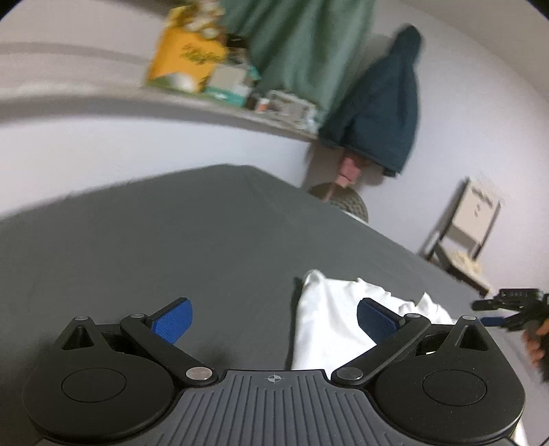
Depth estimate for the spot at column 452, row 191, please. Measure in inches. 58.7 inches
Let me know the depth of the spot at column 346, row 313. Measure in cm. 26.2 centimeters
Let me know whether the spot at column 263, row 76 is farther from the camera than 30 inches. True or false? True
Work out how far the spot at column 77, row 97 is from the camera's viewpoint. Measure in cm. 19.5 centimeters
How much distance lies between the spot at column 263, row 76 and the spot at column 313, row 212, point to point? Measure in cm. 110.6 centimeters
